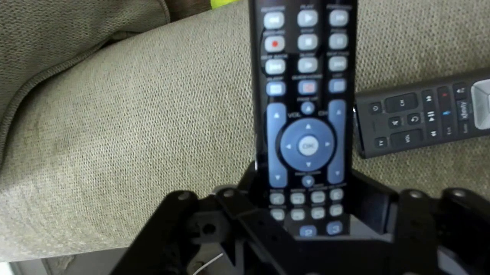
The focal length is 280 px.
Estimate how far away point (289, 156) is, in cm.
14.6
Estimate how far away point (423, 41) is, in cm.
21.6
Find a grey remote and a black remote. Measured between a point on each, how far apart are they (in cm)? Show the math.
Grey remote: pixel (413, 115), depth ≈ 19.8 cm
Black remote: pixel (308, 145), depth ≈ 14.4 cm
Difference across the image ≈ 8.8 cm
Depth difference = 19.8 − 14.4 = 5.4 cm
Straight-line distance = √(difference across the image² + depth difference²) = √(8.8² + 5.4²) = 10.3 cm
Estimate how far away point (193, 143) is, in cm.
26.5
